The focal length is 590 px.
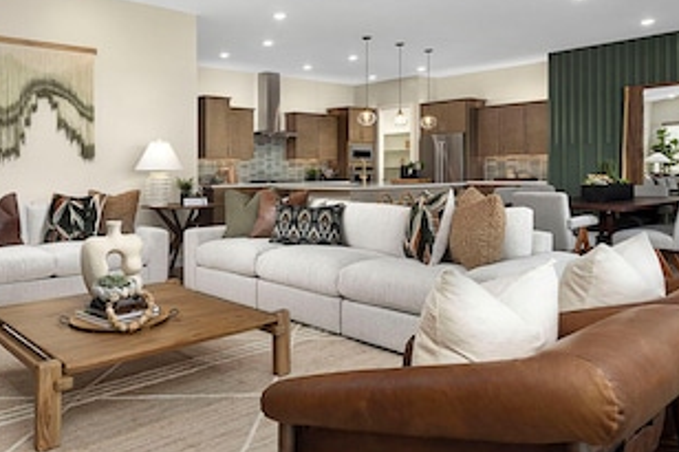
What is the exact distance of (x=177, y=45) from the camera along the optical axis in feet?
19.9

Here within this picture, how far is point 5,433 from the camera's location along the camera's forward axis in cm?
223

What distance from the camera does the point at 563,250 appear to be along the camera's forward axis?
14.4 ft

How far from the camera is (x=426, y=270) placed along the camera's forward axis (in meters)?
3.47

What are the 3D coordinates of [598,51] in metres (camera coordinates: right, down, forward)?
(3.51, -2.45, 8.74)

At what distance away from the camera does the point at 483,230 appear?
3.49 m

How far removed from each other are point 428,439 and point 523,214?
8.69 ft

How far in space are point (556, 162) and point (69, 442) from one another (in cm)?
843

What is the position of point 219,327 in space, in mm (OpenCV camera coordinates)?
(-562, 457, 2684)

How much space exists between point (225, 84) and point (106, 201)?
16.9 ft

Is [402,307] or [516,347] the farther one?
[402,307]

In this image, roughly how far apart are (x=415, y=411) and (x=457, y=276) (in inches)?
14.0

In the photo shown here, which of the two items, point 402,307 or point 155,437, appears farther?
point 402,307

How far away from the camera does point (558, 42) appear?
27.8ft

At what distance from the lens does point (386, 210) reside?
165 inches

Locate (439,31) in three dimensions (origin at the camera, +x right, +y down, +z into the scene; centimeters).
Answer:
(120, -244, 756)

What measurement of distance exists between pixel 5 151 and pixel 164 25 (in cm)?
213

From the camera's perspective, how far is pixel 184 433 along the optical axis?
7.68 feet

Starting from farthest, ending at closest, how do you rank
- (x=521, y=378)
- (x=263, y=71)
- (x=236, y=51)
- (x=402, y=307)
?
(x=263, y=71) > (x=236, y=51) > (x=402, y=307) > (x=521, y=378)

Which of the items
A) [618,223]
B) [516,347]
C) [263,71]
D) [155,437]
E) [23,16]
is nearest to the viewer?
[516,347]

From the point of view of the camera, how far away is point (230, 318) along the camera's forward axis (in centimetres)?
283

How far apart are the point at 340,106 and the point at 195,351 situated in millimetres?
8588

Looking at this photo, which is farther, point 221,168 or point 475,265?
point 221,168
